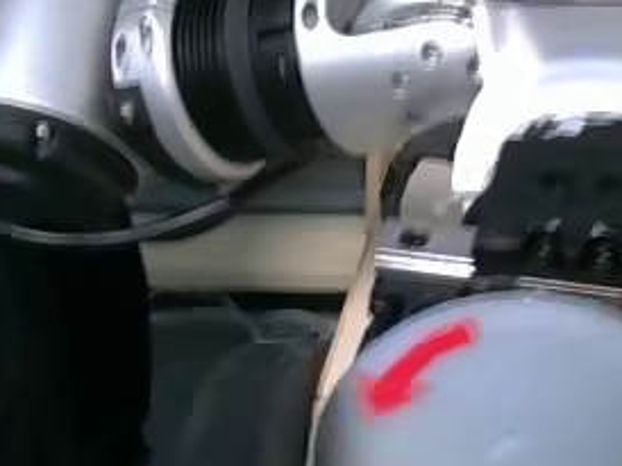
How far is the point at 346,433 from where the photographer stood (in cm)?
10.8

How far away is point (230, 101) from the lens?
24.8 centimetres

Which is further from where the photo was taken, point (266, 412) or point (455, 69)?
point (455, 69)

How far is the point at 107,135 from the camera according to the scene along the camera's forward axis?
267 millimetres

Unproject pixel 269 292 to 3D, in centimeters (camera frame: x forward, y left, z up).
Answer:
(119.8, 5.3, -8.0)

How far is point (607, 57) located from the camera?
0.626ft

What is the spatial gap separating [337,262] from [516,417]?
1.078 m

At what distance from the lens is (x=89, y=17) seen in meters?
0.273

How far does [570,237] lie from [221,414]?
0.314 feet

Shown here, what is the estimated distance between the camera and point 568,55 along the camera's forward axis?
0.193 meters

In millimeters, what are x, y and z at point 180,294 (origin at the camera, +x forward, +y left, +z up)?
(1247, 174, -86)

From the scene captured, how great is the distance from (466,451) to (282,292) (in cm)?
109.1

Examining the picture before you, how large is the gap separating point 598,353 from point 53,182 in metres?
0.198

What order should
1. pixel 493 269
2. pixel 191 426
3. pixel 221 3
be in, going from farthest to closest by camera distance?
pixel 221 3
pixel 493 269
pixel 191 426

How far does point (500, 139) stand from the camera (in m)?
0.196

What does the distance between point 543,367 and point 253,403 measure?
36mm

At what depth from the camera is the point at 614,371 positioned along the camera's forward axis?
4.12 inches

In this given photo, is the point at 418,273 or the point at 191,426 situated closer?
the point at 191,426

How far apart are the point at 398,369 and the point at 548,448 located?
0.024 m

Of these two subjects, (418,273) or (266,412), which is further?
(418,273)

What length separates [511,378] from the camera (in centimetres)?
10.6

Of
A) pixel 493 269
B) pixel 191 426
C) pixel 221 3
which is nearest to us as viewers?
pixel 191 426

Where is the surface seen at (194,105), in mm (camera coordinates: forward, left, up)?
(252, 31, 34)
